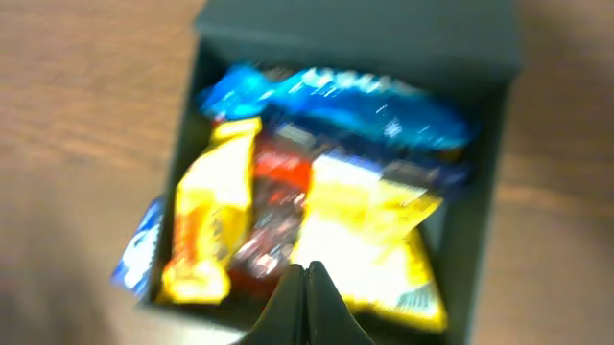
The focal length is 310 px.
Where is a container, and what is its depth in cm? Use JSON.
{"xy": [439, 43], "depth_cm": 18.0}
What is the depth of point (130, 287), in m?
0.26
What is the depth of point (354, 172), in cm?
19.9
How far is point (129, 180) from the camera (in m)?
0.28
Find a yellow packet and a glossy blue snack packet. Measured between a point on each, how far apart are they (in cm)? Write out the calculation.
Yellow packet: at (214, 187), depth ~ 19.6 cm
Glossy blue snack packet: at (380, 109), depth ~ 20.4 cm
Gap in the image plane ~ 11.8 cm
Depth gap = 20.4 - 19.6 = 0.8 cm
Distance = sqrt(gap in the image plane**2 + depth gap**2) = sqrt(11.8**2 + 0.8**2) = 11.8 cm
